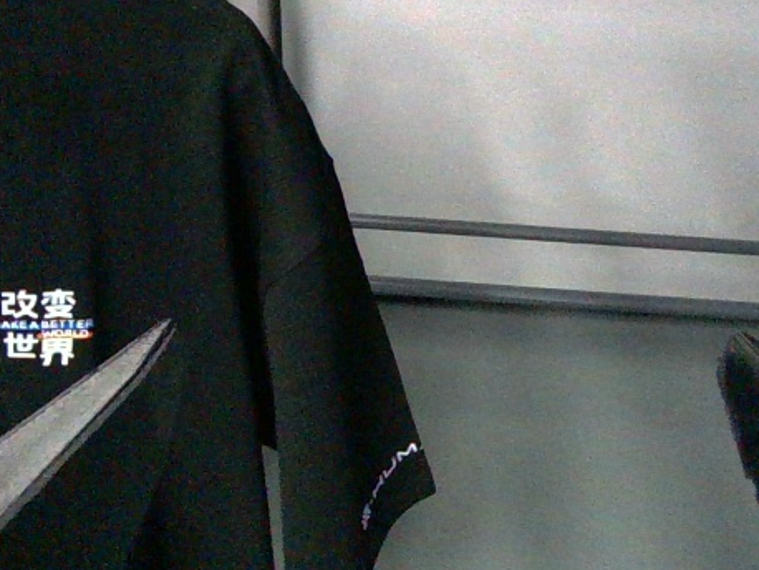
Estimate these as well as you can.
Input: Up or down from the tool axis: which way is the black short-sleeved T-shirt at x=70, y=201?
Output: Down.
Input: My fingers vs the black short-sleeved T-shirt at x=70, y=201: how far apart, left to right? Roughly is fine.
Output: Left 16 centimetres.
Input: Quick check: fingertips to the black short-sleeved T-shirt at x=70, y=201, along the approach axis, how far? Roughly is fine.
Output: 20 centimetres.
